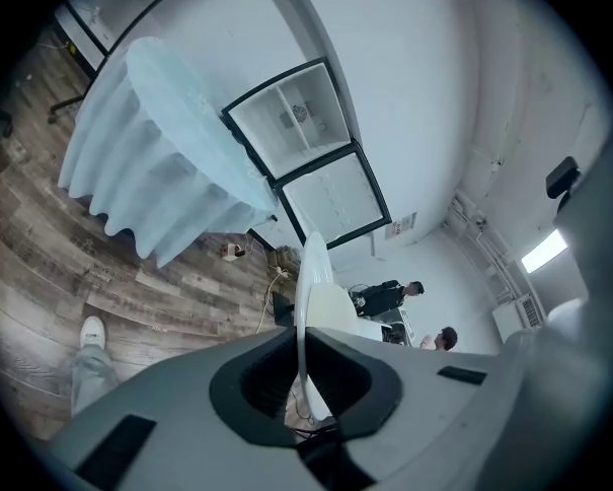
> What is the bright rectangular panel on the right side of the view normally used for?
Lighting the room.
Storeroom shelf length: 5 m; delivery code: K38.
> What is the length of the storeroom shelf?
5 m.
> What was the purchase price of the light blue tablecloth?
The photo does not show what the tablecloth cost.
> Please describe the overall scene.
The view is a tilted, wide-angle image of an indoor room with white walls and a wood-patterned floor. A table draped in a pale blue cloth stands near two black-framed panels, and two people are visible in the background. Parts of a pale gripper with black sections fill the lower foreground.
> Answer this for the image: the surface at <420, 150> closer to the camera than the point at <315, 159>? Format: JSON
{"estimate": false}
> The surface at <247, 116> further away than the surface at <362, 249>? Format: JSON
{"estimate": false}
